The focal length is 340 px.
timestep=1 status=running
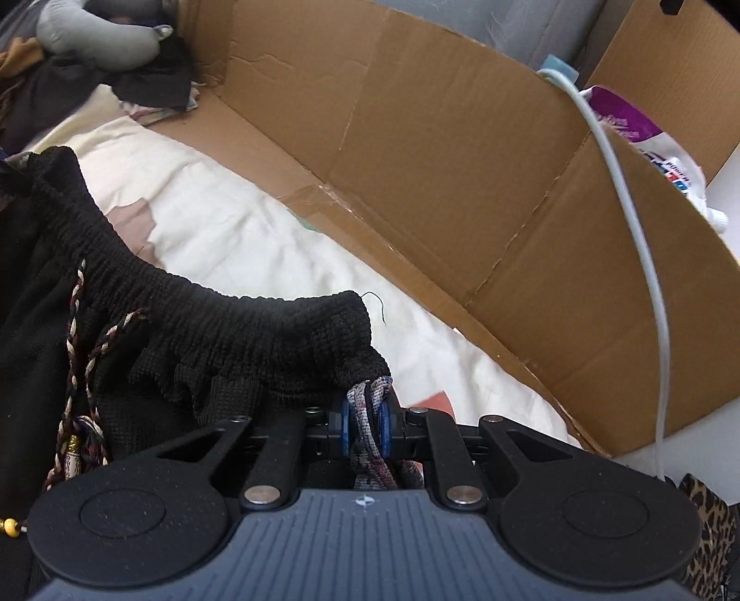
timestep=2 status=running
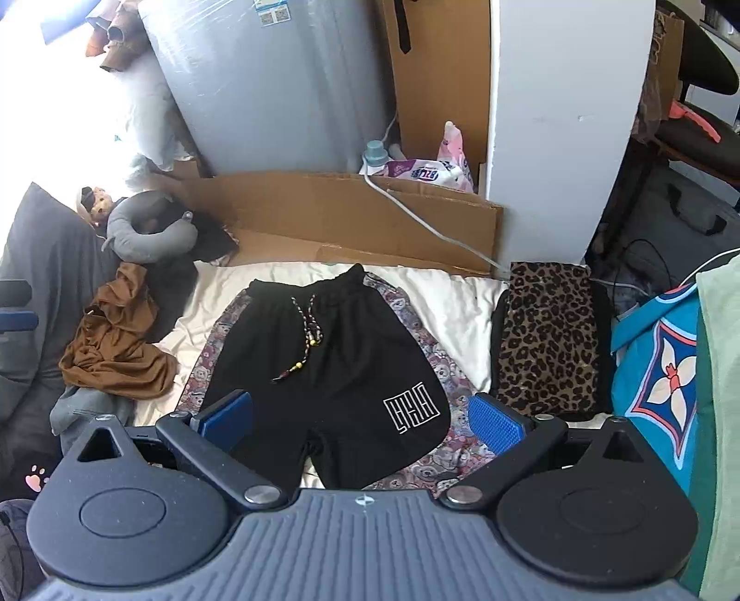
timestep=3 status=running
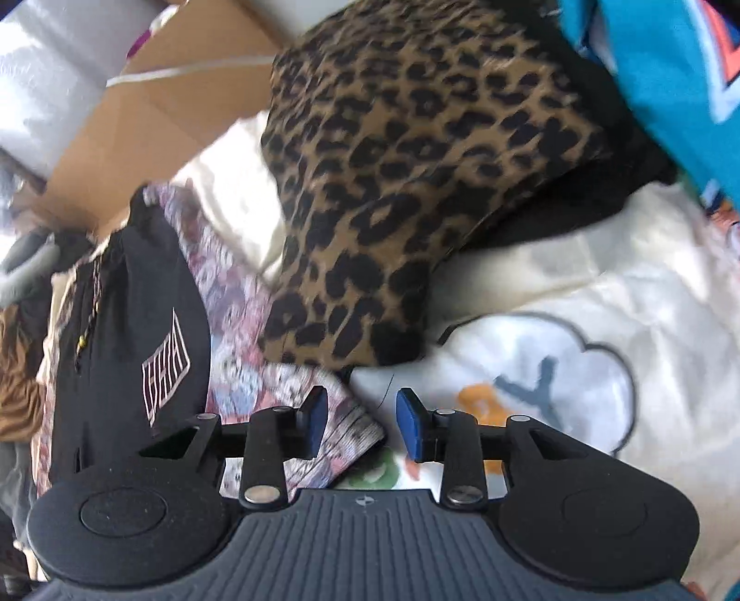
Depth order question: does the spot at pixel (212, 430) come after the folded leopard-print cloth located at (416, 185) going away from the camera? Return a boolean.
False
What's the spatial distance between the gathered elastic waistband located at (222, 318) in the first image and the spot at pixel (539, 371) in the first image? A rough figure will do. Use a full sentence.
Going straight from the gathered elastic waistband located at (222, 318) in the first image to the spot at pixel (539, 371) in the first image covers 11 in.
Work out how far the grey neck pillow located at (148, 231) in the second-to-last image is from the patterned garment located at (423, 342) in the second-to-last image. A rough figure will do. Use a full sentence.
Taking depth into account, the grey neck pillow located at (148, 231) in the second-to-last image and the patterned garment located at (423, 342) in the second-to-last image are 32 in apart.
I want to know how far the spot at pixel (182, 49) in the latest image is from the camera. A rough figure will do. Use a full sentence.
The spot at pixel (182, 49) in the latest image is at a depth of 12 in.
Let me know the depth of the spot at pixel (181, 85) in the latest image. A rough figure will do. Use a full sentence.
The camera sees the spot at pixel (181, 85) in the latest image at a depth of 14 in.
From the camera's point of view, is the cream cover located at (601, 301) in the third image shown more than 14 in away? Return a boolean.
False
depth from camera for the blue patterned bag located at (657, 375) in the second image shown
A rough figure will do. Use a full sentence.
Seen from the camera, the blue patterned bag located at (657, 375) in the second image shown lies at a depth of 16 in.
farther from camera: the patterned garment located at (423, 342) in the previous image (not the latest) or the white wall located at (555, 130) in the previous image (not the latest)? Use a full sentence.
Comparing the patterned garment located at (423, 342) in the previous image (not the latest) with the white wall located at (555, 130) in the previous image (not the latest), the object at greater depth is the patterned garment.
